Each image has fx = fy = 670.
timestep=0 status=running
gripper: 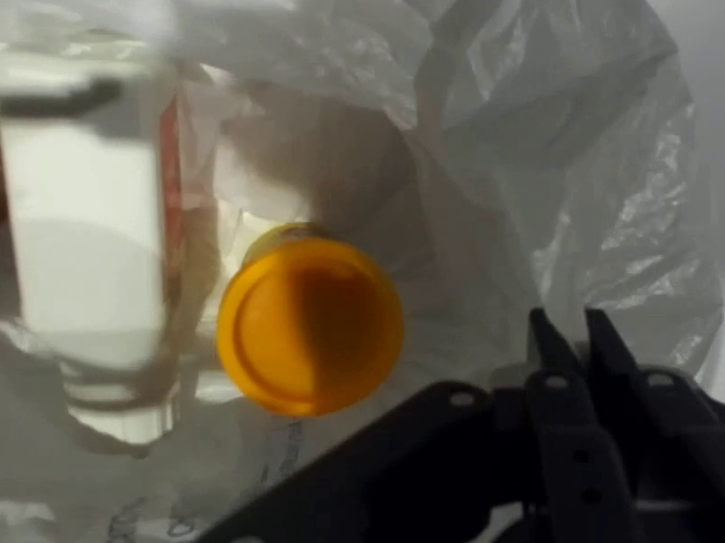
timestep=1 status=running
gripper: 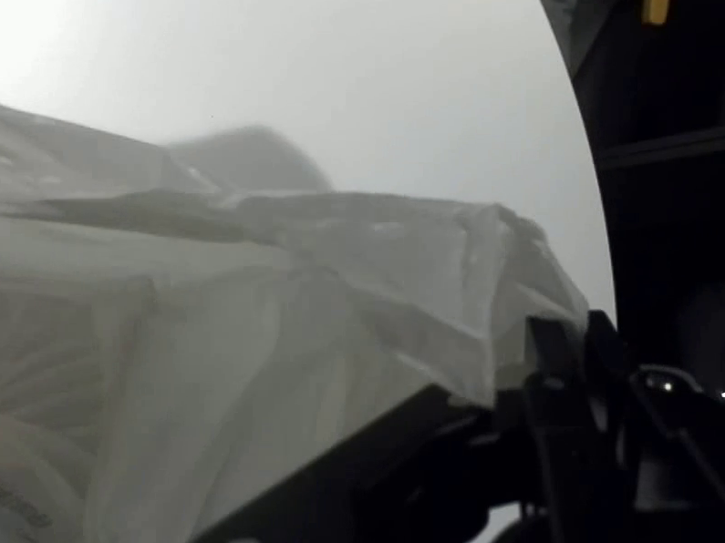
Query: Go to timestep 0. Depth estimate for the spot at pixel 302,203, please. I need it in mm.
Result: About 225 millimetres.
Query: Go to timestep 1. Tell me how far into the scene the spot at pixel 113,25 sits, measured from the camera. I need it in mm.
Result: About 357 millimetres.
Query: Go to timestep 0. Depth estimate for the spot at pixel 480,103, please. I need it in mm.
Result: About 187 millimetres.
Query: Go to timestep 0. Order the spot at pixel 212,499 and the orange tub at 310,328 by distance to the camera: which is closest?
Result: The orange tub at 310,328.
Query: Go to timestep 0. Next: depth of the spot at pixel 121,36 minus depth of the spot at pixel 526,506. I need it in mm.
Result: About 71 millimetres.
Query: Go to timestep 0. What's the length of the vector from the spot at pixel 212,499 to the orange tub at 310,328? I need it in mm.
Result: About 86 millimetres.
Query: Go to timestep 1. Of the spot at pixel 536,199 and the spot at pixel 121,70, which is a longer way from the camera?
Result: The spot at pixel 536,199.
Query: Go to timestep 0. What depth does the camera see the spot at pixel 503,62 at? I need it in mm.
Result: About 187 millimetres.
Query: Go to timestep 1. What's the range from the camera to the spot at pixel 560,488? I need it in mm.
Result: About 88 millimetres.
